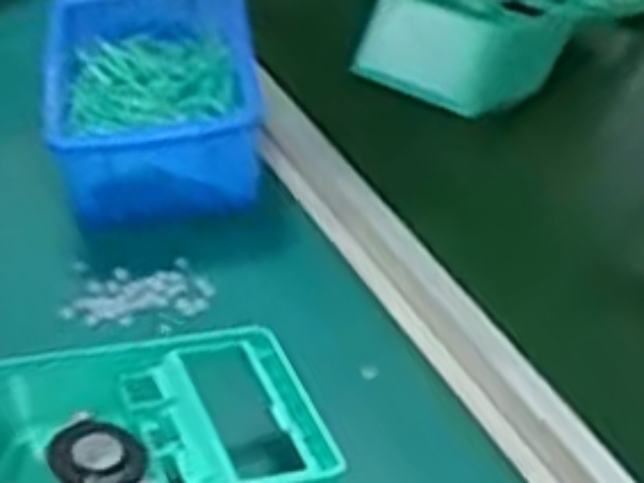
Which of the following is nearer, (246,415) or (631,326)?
(246,415)

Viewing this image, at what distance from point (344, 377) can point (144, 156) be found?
0.150 m

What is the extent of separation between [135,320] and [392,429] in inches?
5.18

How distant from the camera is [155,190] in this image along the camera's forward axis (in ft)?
2.153

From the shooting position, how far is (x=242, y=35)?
0.720 metres

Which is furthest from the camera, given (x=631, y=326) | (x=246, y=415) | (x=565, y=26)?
(x=565, y=26)

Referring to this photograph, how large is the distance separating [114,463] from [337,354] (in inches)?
4.60

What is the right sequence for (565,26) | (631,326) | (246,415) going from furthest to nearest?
(565,26) > (631,326) > (246,415)

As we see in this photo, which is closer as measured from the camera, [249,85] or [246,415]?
[246,415]

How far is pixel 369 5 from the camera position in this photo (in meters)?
0.728

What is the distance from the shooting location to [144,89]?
0.694m

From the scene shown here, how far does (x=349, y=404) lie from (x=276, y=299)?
0.071 meters

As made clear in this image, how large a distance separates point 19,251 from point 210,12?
0.524 feet

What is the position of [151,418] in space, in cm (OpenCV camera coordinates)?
(-6.1, 6.3, 50.5)

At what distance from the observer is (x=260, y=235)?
0.638 m

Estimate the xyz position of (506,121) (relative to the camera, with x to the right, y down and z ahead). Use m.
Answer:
(0.094, -0.061, 0.730)

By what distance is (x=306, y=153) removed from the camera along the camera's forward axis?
2.223 ft

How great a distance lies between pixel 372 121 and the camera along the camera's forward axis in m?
0.736

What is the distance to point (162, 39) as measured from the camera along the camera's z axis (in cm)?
73.3

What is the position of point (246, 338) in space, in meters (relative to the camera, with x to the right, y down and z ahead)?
(-0.028, 0.036, 0.527)

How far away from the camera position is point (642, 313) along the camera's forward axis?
2.064ft

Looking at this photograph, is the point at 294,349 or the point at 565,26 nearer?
the point at 294,349

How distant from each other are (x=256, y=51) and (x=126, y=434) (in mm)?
288
